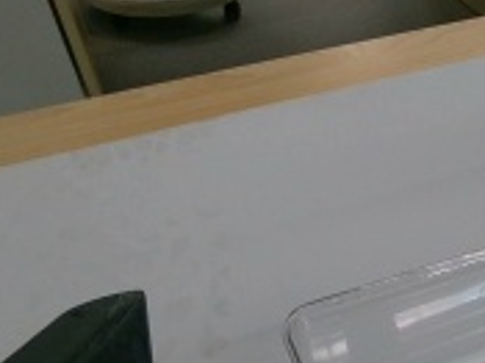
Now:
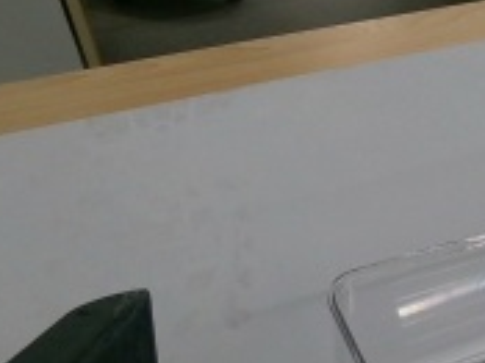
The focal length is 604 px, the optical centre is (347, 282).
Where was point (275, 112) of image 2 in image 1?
[255, 139]
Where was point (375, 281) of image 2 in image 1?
[333, 312]
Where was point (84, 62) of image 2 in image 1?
[84, 88]
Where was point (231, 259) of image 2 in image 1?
[208, 287]
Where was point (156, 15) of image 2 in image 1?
[154, 38]
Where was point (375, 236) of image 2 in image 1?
[350, 261]
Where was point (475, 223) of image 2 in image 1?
[449, 244]
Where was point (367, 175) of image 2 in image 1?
[343, 200]
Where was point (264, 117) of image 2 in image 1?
[244, 145]
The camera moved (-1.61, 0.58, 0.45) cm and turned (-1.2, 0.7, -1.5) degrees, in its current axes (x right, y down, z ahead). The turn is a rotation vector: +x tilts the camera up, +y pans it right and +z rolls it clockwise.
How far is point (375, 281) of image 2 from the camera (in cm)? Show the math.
Match in image 1: (333, 312)
Lens distortion: small
With the camera's turn undone = (333, 312) rotated by (1.2, -0.7, 1.5) degrees = (325, 299)
Disparity in x = 325 − 375 = -50 px
Pixels from centre = 325 − 347 = -22 px
Depth = (focal length × move right − pixels from centre × move ahead) ÷ disparity = (604 × (-1.61) − (-22) × 0.45) ÷ (-50) = (-972.44 − (-9.9)) ÷ (-50) = -962.54 ÷ (-50) = 19.3 cm
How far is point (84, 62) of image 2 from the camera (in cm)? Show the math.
Match in image 1: (84, 88)
Lens distortion: small
With the camera's turn undone = (84, 88) rotated by (1.2, -0.7, 1.5) degrees = (79, 66)
Disparity in x = 79 − 84 = -5 px, too small to triangulate
Depth by eye ≈ 133.8 cm
